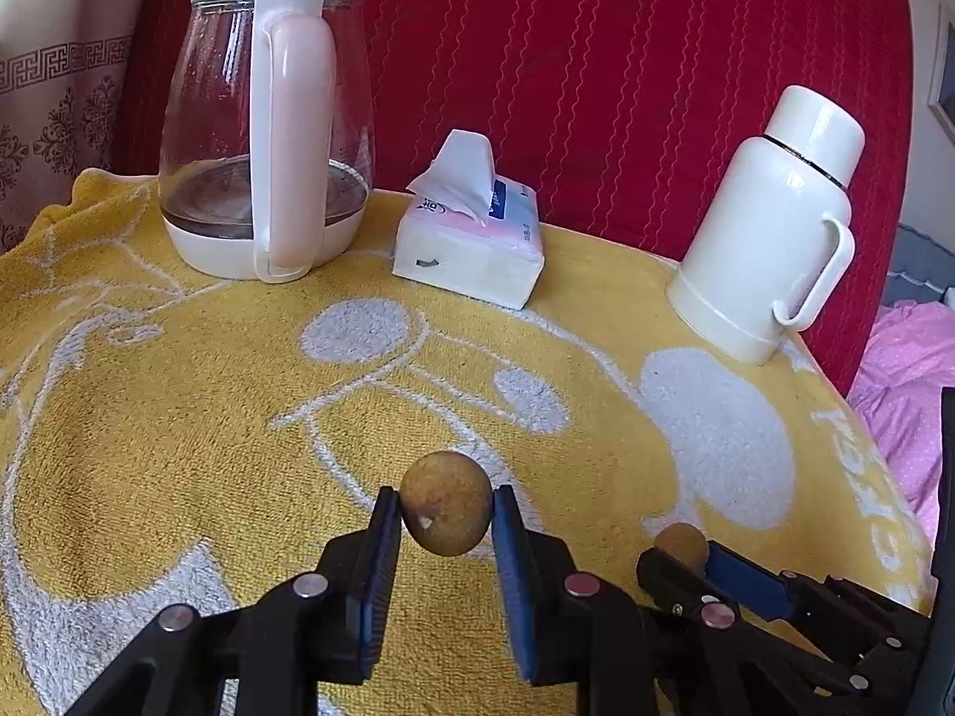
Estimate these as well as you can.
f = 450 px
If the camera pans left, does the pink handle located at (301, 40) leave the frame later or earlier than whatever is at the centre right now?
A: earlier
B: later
B: later
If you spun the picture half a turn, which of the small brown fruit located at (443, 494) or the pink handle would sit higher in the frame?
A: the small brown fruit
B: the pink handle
A: the small brown fruit
